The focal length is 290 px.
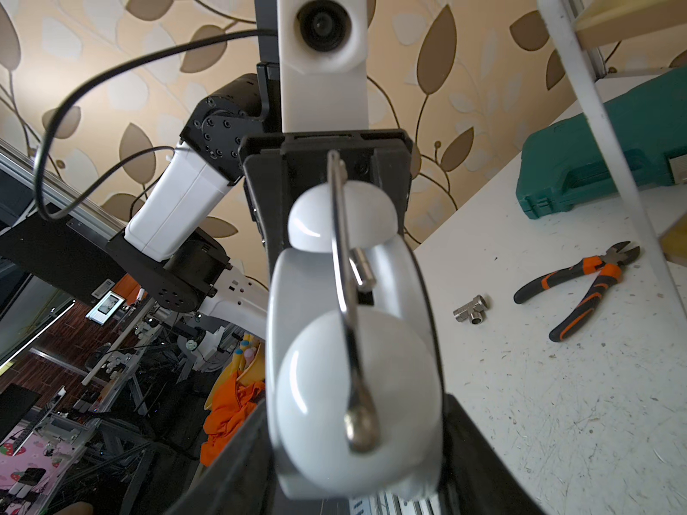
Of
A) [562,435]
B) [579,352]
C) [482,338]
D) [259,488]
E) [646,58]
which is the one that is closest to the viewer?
[259,488]

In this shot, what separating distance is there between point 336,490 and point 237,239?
0.766m

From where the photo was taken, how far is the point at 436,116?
67.2cm

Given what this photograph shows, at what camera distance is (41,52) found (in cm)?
56.3

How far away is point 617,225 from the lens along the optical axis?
39.8 centimetres

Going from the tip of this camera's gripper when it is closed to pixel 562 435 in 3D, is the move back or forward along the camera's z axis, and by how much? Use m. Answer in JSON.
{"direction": "forward", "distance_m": 0.218}

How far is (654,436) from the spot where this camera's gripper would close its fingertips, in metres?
0.351

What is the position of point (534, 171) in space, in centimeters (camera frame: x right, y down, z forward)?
(34.4, -14.4, 50.7)

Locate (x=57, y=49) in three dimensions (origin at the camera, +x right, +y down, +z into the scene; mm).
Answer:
(-551, -374, 564)

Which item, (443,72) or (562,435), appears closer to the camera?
(562,435)

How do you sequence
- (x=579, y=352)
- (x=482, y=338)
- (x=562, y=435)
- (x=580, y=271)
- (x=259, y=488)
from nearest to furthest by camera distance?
(x=259, y=488) < (x=562, y=435) < (x=579, y=352) < (x=580, y=271) < (x=482, y=338)

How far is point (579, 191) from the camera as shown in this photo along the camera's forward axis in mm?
437

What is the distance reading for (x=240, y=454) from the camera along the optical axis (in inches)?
2.95

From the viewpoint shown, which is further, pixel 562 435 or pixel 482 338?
pixel 482 338

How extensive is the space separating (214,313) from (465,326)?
40.8cm

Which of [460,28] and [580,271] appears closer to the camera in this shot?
[580,271]

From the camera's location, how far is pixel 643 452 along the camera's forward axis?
26.4 centimetres

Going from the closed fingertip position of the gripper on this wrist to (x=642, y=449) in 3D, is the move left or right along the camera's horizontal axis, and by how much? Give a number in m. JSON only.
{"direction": "right", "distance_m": 0.278}

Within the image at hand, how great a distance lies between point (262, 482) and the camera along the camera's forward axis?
0.069m

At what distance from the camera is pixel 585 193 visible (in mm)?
433

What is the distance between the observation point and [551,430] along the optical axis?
1.063ft

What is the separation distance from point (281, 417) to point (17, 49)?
87.8 centimetres

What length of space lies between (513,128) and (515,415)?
0.631m

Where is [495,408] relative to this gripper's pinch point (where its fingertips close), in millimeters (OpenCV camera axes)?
(198, 138, 284)

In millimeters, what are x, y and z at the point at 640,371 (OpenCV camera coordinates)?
(314, 112, 297)

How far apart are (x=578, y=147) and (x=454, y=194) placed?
1.023 feet

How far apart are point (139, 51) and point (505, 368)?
841mm
